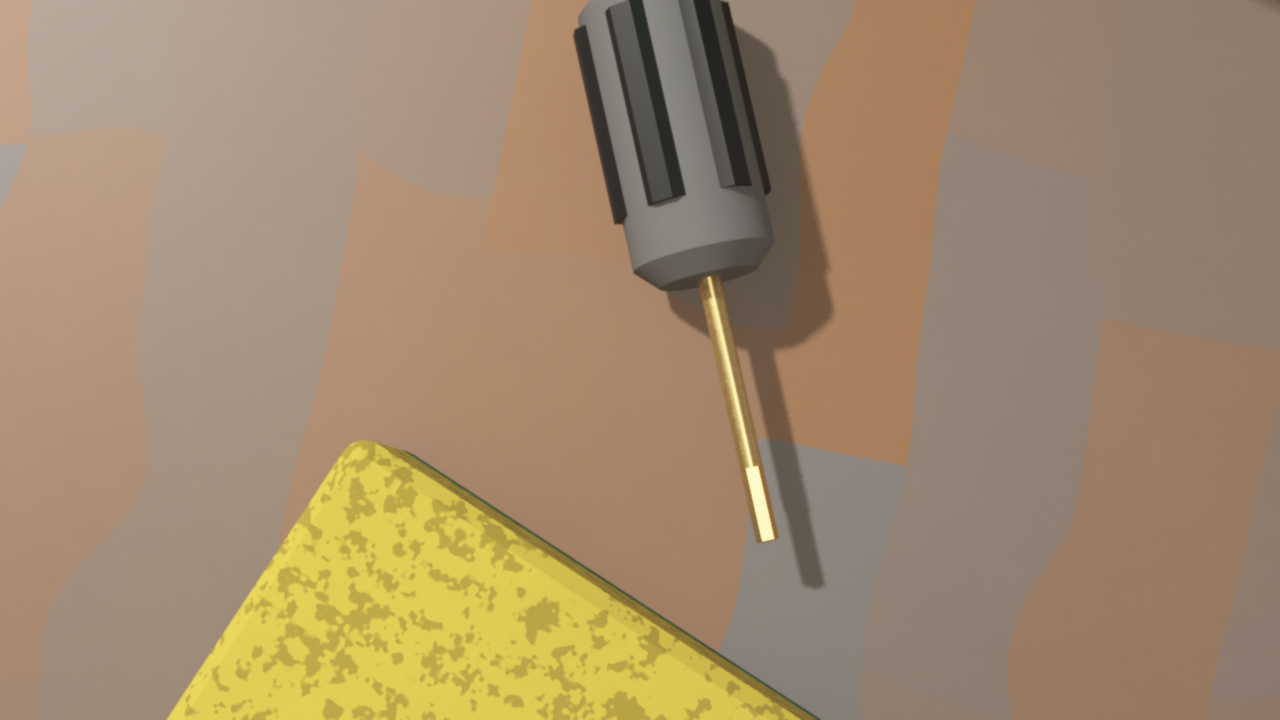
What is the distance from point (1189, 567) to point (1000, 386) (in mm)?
36

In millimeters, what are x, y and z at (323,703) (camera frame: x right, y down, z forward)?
(-38, 41, 204)

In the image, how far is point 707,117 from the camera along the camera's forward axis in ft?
0.729

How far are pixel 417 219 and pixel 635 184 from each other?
0.036 meters

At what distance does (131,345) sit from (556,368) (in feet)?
0.198

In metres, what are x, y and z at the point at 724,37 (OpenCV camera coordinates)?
(0.011, -0.043, 0.228)

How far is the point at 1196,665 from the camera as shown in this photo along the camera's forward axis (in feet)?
0.766

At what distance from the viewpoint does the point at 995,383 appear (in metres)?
0.238

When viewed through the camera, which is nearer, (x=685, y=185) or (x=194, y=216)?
(x=685, y=185)

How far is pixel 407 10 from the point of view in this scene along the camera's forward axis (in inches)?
9.63

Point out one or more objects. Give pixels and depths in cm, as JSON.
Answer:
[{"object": "screwdriver", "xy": [684, 171], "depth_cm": 22.1}]

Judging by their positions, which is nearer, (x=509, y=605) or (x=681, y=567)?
(x=509, y=605)

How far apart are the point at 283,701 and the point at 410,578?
2.1 cm

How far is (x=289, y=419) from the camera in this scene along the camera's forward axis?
239 millimetres

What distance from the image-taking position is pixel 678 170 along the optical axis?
221mm

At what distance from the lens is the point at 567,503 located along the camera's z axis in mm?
237

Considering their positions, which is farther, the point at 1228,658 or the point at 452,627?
the point at 1228,658

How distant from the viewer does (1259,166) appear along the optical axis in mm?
240
